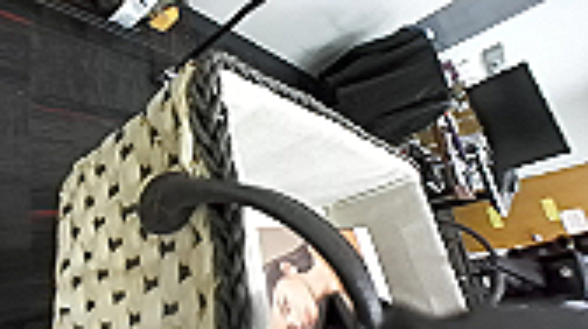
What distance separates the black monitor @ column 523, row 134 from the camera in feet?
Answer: Around 5.8 feet.
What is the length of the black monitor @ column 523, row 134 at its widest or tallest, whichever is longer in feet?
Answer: Around 1.8 feet.
